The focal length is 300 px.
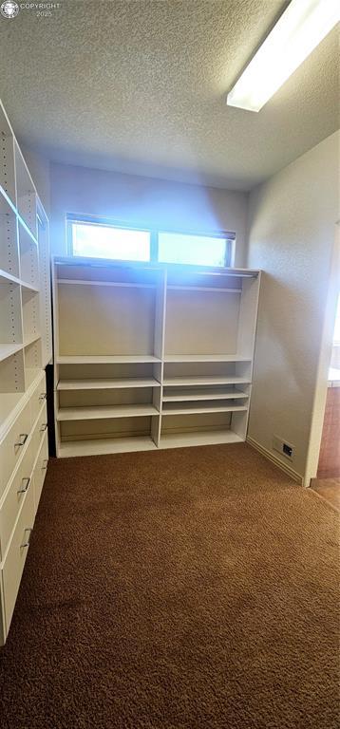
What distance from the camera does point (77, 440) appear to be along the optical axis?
308 cm

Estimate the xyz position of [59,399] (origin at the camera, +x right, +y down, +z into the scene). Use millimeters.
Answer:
(-1071, 335, 2947)

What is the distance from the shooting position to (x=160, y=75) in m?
1.65

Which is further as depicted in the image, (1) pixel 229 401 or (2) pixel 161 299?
(1) pixel 229 401

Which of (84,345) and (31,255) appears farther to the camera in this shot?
(84,345)

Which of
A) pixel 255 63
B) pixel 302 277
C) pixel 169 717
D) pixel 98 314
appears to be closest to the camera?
pixel 169 717

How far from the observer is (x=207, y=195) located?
10.1ft

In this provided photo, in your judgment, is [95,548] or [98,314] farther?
[98,314]

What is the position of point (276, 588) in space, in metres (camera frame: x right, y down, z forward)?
(0.53, 1.12, 1.52)

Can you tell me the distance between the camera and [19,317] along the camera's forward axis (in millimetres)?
1488

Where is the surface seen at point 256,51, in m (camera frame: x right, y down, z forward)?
(0.42, -1.53, 1.49)

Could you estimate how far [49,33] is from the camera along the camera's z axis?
56.0 inches

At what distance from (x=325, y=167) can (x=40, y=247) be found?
2.15 m

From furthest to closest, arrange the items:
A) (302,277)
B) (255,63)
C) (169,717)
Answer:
(302,277) > (255,63) > (169,717)

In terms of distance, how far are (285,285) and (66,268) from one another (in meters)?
1.95

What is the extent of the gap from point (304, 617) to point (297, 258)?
2321mm

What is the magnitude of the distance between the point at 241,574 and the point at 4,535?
1.19 m

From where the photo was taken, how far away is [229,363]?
3.45 metres

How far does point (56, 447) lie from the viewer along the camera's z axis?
109 inches

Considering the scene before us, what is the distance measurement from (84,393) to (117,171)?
2.08 m

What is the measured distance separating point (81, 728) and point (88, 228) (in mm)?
3126

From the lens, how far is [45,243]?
246 centimetres

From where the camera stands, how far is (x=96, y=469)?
2.60 metres
